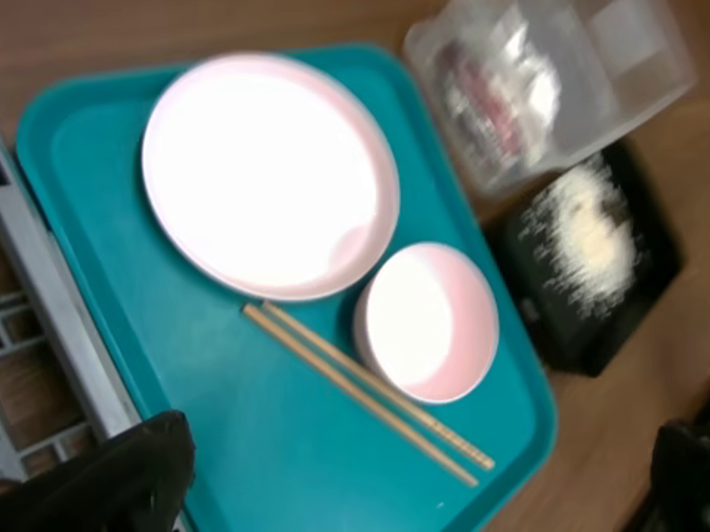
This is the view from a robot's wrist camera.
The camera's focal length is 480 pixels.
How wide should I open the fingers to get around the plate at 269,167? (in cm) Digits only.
18.4

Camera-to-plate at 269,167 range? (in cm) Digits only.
36.1

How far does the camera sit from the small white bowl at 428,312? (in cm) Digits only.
39.4

